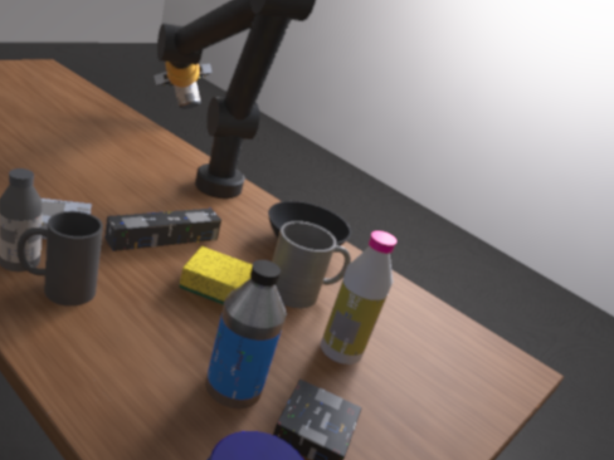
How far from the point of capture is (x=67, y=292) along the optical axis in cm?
70.3

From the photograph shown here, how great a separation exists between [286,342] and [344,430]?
17.1 centimetres

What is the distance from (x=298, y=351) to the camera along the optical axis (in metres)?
0.77

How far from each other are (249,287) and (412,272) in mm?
2381

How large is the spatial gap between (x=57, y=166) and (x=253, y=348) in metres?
0.64

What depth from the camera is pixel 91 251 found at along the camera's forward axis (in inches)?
27.25

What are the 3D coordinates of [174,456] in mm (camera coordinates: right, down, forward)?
(-133, 228, 569)

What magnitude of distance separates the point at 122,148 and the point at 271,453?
0.87 metres

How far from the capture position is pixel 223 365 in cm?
62.6

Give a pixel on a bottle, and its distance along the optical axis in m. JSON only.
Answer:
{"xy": [247, 338], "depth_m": 0.601}

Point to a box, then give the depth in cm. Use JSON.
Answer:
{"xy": [161, 229], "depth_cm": 87.7}

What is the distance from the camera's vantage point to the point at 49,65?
5.017ft

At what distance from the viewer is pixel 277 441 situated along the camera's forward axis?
18.66 inches

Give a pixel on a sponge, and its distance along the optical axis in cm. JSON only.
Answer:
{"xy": [213, 274], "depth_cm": 80.3}

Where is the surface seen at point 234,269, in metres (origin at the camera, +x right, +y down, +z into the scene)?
(-0.105, 0.057, 0.829)

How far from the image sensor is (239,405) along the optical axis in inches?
25.46

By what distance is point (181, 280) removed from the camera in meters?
0.81
